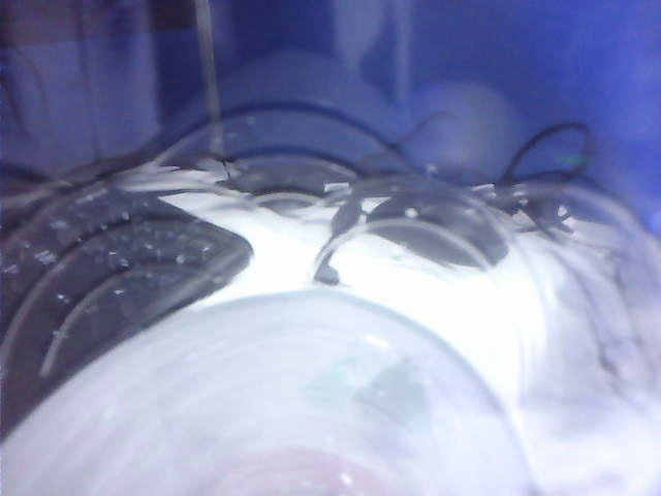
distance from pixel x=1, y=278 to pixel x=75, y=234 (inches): 2.1
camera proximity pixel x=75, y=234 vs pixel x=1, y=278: pixel x=1, y=278
